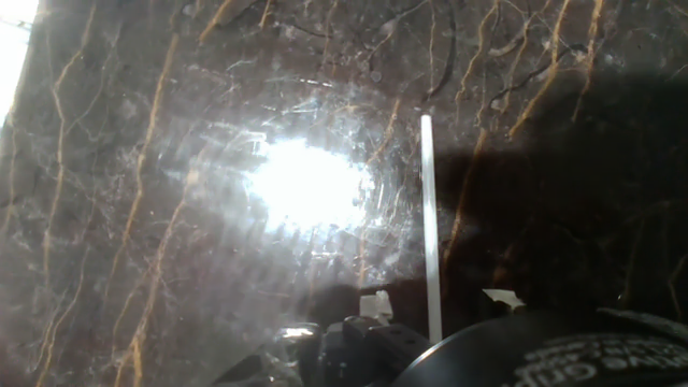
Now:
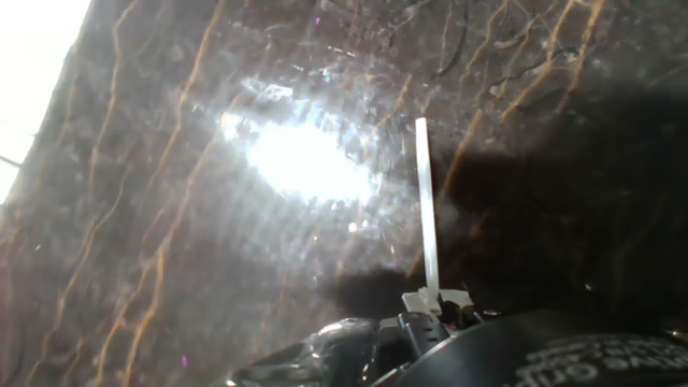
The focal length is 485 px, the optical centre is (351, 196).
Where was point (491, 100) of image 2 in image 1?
[495, 116]
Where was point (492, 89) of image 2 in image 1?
[495, 104]
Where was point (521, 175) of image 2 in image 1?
[543, 198]
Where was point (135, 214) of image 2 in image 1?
[101, 301]
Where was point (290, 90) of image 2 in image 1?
[263, 135]
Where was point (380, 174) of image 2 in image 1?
[379, 218]
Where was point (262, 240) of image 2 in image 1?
[252, 312]
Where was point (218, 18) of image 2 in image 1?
[172, 63]
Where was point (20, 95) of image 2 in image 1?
out of view
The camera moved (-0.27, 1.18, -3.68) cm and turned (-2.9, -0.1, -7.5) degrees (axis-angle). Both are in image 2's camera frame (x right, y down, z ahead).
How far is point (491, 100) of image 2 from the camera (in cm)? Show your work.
Match in image 1: (495, 116)
Lens distortion: small
Without the rotation = (495, 116) rotated by (2.9, 0.1, 7.5) degrees = (508, 110)
Shift in x = 508 - 491 = 17 px
Pixels from centre = 508 - 351 = 157 px
Depth = (focal length × move right - pixels from centre × move ahead) / shift = (485 × (-0.27) - 157 × (-3.68)) / 17 = (-130.95 - (-577.76)) / 17 = 446.81 / 17 = 26.3 cm
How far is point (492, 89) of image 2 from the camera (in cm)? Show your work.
Match in image 1: (495, 104)
Lens distortion: small
Without the rotation = (495, 104) rotated by (2.9, 0.1, 7.5) degrees = (510, 98)
Shift in x = 510 - 492 = 18 px
Pixels from centre = 510 - 351 = 159 px
Depth = (focal length × move right - pixels from centre × move ahead) / shift = (485 × (-0.27) - 159 × (-3.68)) / 18 = (-130.95 - (-585.12)) / 18 = 454.17 / 18 = 25.2 cm
